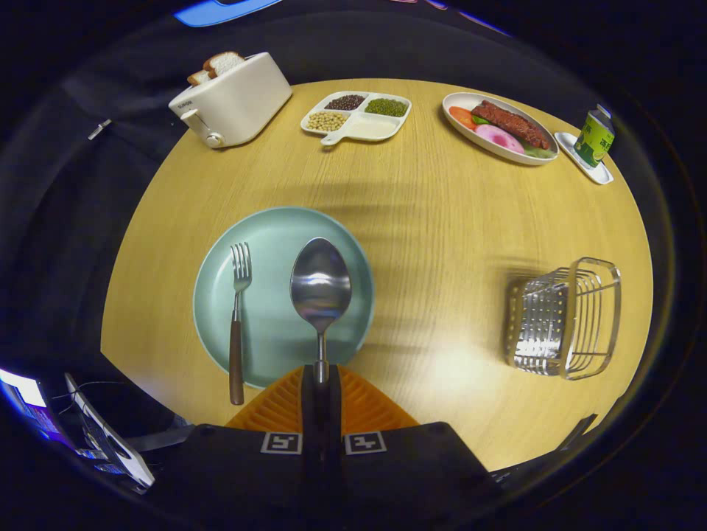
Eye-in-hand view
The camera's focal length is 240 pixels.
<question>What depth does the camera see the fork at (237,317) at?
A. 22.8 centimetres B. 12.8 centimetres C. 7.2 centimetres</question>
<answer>A.</answer>
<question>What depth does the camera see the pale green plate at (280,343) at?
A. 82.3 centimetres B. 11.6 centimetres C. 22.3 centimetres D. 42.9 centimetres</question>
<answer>C.</answer>
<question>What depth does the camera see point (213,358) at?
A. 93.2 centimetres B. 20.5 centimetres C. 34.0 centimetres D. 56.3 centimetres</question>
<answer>B.</answer>
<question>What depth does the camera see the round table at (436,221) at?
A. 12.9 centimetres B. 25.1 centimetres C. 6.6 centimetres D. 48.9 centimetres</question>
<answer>B.</answer>
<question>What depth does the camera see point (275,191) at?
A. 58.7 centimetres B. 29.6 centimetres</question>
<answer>B.</answer>
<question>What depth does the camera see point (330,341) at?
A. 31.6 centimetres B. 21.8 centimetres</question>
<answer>B.</answer>
